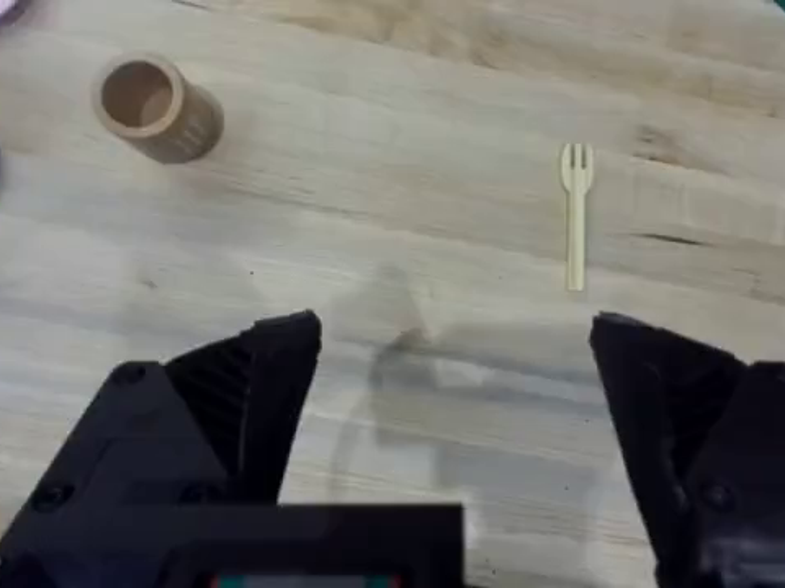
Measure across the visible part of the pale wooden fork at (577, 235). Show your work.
True size ≈ 11.1 cm
Endpoints: (577, 144), (577, 289)
Size in the image = 289 − 144 = 145 px
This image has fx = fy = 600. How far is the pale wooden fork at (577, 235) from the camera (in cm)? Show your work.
Depth = focal length × true size / size in the image = 600 × 11.1 / 145 = 45.9 cm
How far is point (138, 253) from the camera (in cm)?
42.7
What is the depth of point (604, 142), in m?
0.46
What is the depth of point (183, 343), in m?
0.42
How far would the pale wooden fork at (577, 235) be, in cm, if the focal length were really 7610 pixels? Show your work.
Depth = focal length × true size / size in the image = 7610 × 11.1 / 145 = 582.6 cm
